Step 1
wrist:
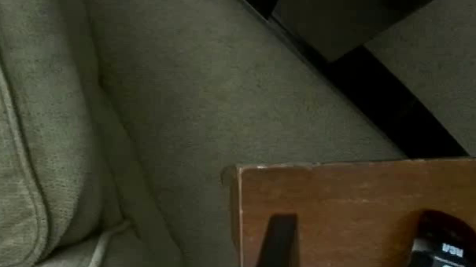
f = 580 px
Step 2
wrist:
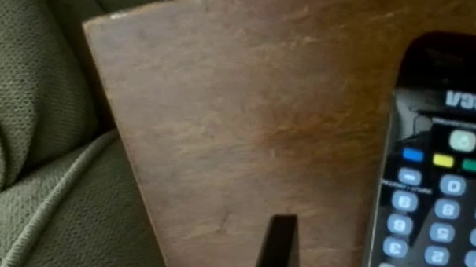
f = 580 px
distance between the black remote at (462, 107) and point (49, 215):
26.8 cm.
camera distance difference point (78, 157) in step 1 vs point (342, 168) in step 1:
17.3 cm.
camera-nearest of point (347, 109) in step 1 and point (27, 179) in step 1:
Point (27, 179) in step 1.
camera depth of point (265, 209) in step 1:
34.8 cm.
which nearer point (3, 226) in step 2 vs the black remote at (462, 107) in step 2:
The black remote at (462, 107) in step 2.
